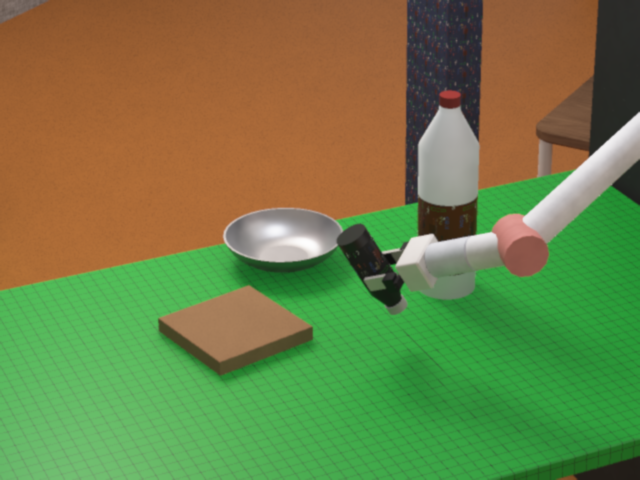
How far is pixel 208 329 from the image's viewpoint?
2532 mm

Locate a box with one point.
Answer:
(235, 329)

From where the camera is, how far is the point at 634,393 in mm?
2408

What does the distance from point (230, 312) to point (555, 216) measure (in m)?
0.52

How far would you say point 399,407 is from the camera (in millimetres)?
2384

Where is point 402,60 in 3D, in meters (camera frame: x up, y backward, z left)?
(0.535, -5.293, -0.246)

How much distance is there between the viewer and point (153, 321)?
260.1 centimetres

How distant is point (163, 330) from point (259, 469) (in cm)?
37.5

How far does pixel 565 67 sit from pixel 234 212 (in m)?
1.33

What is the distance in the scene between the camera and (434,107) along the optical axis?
3.96 metres

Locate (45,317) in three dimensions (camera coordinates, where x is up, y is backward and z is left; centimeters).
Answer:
(-11.4, -261.5, 40.4)

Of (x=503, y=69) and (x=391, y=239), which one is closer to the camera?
(x=391, y=239)

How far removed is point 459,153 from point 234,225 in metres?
0.43

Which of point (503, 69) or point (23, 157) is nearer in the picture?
point (23, 157)

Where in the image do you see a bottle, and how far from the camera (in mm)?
(448, 187), 2566 mm

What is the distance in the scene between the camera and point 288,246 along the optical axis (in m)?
2.80

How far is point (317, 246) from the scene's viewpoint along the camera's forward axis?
9.156 feet

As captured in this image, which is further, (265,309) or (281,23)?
(281,23)

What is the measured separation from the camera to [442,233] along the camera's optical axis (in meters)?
2.60
